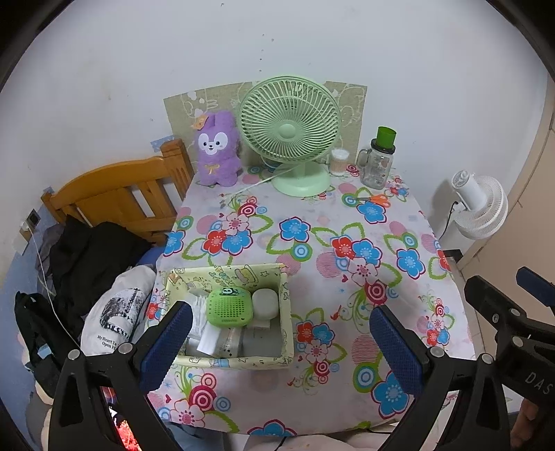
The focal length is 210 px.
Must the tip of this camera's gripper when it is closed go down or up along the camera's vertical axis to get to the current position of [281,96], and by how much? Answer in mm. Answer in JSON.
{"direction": "up", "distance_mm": 305}

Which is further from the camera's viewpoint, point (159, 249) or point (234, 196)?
point (159, 249)

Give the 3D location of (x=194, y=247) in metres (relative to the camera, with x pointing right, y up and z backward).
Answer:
(-0.203, -0.012, -0.481)

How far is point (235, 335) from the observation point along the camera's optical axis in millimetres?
326

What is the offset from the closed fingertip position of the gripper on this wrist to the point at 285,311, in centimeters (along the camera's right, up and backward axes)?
(0.8, -6.2, -15.8)

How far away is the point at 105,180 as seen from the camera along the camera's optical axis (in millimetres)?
599

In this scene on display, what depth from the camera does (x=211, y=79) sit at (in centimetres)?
43.8

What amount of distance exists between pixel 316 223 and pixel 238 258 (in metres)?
0.204

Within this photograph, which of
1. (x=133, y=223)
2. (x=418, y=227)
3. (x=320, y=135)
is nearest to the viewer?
(x=320, y=135)

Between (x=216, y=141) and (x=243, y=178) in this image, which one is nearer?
(x=216, y=141)

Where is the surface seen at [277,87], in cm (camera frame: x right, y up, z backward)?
(-0.4, 29.0, -32.1)

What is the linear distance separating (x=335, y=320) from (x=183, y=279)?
28.4 cm

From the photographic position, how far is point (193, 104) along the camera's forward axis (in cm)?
49.1

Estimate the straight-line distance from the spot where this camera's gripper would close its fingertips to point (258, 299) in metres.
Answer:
0.221

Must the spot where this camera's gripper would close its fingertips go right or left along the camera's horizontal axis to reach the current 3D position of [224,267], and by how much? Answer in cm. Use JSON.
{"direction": "left", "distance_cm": 8.7}

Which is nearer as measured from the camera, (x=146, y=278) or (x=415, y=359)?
(x=415, y=359)

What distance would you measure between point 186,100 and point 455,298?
881mm

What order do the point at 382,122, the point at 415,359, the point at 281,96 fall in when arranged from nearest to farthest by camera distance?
the point at 415,359
the point at 281,96
the point at 382,122

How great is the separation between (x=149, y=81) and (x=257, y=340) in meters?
0.728

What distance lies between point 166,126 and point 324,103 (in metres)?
0.495

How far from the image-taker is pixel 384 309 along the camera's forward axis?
98 mm

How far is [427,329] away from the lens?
0.327m

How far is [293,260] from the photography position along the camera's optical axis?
44.9 cm

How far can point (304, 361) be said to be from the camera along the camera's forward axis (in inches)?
12.65

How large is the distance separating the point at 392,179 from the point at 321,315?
521 millimetres

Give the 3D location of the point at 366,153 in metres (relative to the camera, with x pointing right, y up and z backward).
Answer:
(0.249, 0.255, -0.536)

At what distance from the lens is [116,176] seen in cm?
59.4
